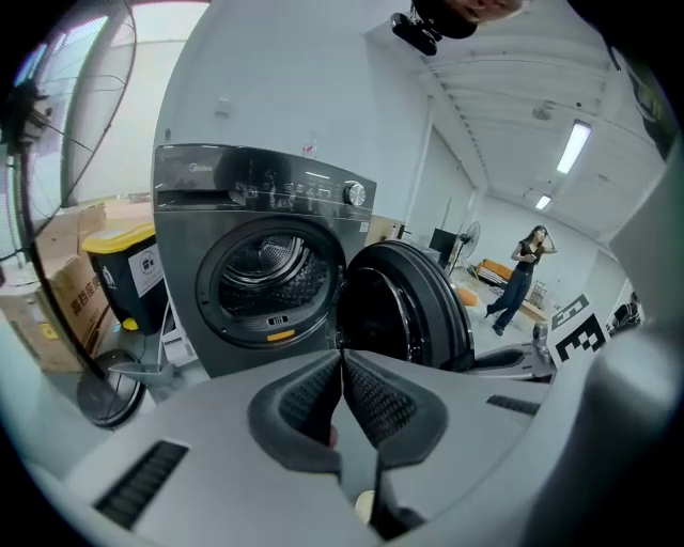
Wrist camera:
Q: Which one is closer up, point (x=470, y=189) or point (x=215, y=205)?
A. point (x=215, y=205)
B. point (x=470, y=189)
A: A.
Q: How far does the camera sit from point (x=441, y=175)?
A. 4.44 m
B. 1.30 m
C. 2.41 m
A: C.
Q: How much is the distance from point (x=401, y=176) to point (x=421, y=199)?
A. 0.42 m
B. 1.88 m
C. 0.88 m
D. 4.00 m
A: C.
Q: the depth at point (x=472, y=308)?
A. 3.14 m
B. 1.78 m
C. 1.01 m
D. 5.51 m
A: B.
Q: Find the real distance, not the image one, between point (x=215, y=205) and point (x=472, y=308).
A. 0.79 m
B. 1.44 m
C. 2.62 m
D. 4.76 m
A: C.
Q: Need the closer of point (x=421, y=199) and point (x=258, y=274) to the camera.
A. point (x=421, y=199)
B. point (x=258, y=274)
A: B.
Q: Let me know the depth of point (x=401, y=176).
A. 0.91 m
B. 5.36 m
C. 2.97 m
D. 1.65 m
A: D.
